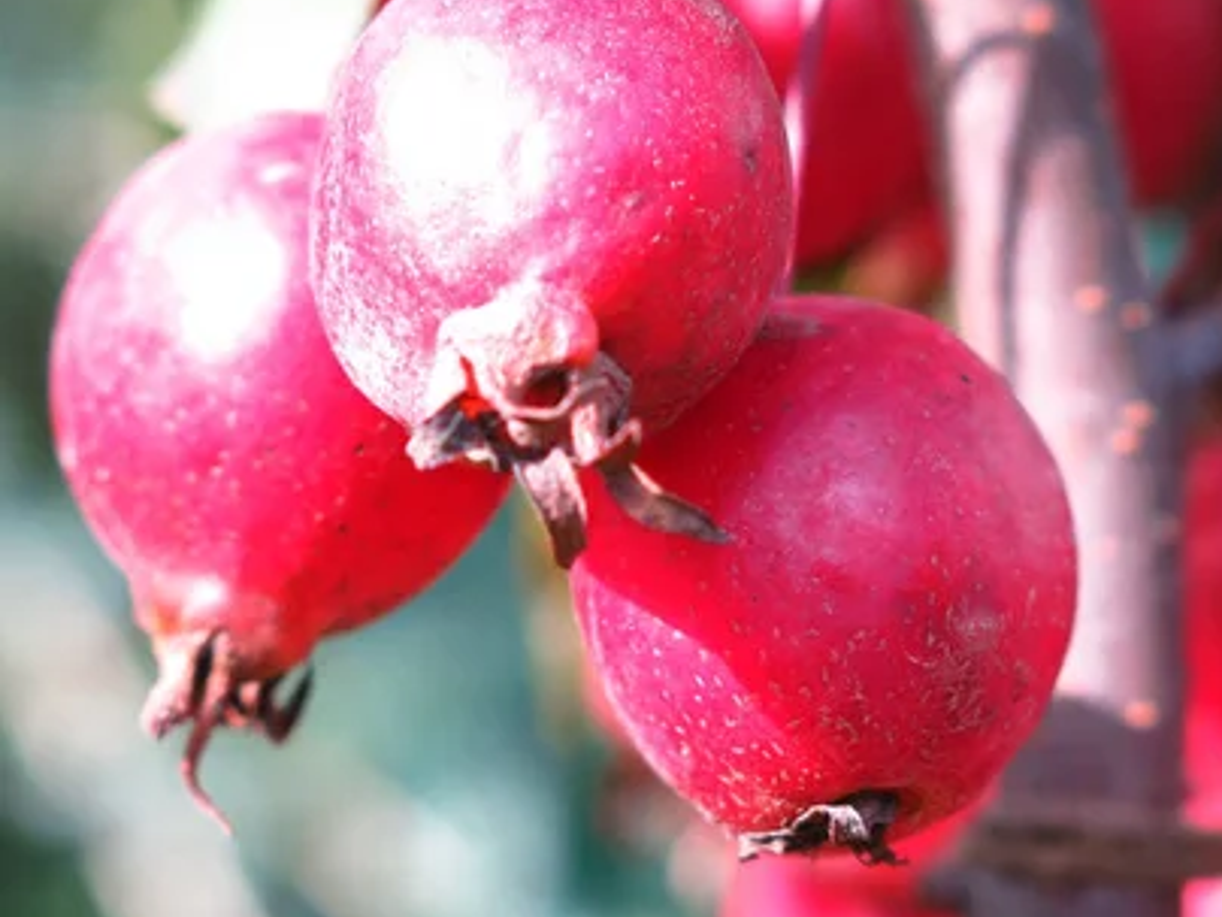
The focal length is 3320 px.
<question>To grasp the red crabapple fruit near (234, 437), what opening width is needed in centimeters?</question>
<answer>2.6 cm</answer>
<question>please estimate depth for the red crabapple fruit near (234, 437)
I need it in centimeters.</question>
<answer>I'd estimate 14.6 cm.</answer>
